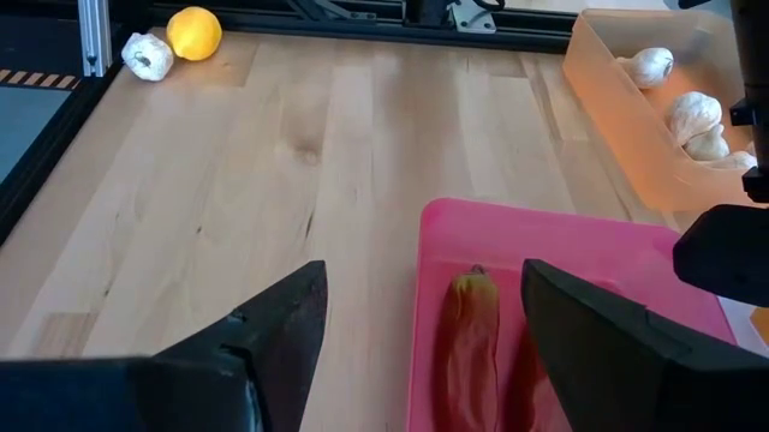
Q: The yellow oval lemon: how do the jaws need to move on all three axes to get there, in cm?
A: You'd move 21.7 centimetres left, 9.5 centimetres up and 36.9 centimetres forward.
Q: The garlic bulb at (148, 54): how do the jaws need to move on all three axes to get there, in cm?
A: You'd move 25.4 centimetres left, 7.0 centimetres up and 33.6 centimetres forward.
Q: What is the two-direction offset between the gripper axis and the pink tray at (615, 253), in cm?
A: To center the pink tray at (615, 253) on the tool axis, the gripper moves 16.0 centimetres right and 7.2 centimetres down.
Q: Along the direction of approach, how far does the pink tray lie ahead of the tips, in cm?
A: 16.3 centimetres along the approach axis.
